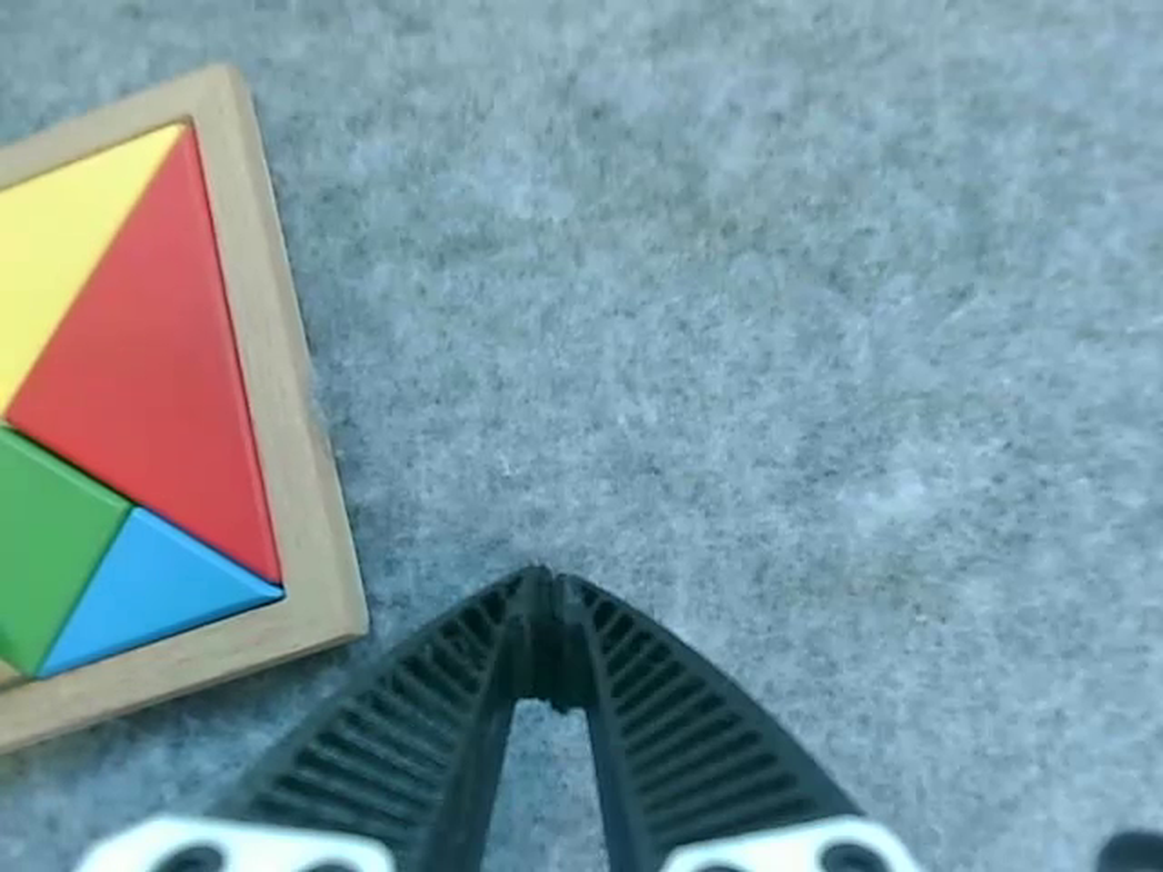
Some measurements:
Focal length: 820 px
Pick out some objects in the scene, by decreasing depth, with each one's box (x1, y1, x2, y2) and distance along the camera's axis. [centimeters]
- yellow triangle block: [0, 124, 184, 414], 16.7 cm
- red triangle block: [7, 129, 280, 581], 15.5 cm
- green block: [0, 427, 131, 676], 15.1 cm
- blue triangle block: [38, 507, 283, 678], 14.6 cm
- black plastic part: [218, 569, 860, 872], 8.9 cm

